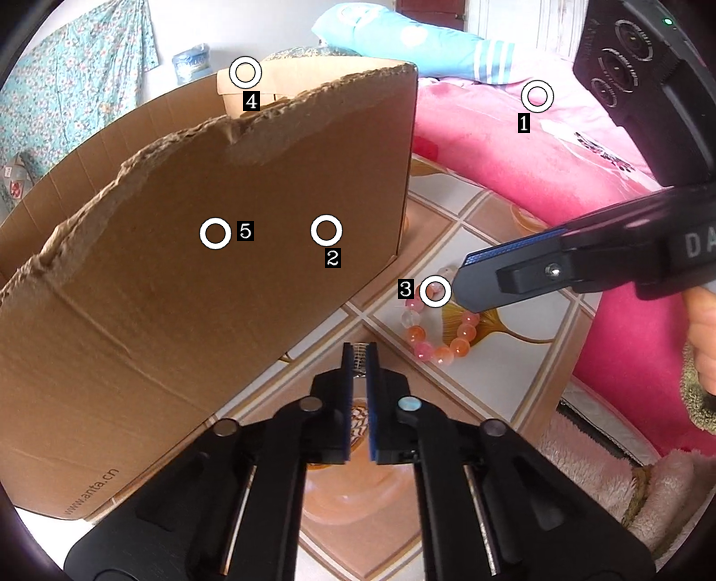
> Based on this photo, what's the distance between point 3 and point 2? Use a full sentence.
The distance from point 3 to point 2 is 7.7 centimetres.
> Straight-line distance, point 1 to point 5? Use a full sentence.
The distance from point 1 to point 5 is 61.2 centimetres.
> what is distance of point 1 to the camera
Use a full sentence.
Along the camera's viewing axis, point 1 is 36.4 centimetres out.
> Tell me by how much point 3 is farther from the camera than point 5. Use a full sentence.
The difference in camera distance, point 3 minus point 5, is 8.6 centimetres.
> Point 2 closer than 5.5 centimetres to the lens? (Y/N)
N
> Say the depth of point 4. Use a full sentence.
The z-distance from the camera to point 4 is 15.0 centimetres.
